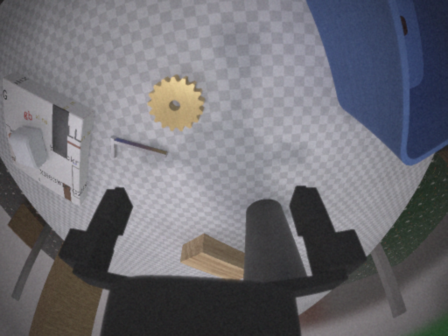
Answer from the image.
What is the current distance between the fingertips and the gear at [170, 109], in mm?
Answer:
78 mm
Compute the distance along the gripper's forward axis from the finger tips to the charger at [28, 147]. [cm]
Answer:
3.1 cm
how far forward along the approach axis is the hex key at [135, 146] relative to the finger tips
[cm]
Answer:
6.8 cm
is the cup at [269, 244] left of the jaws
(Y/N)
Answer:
N
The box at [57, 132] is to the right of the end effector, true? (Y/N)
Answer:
N
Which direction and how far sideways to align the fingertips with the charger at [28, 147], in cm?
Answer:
18.8 cm to the left
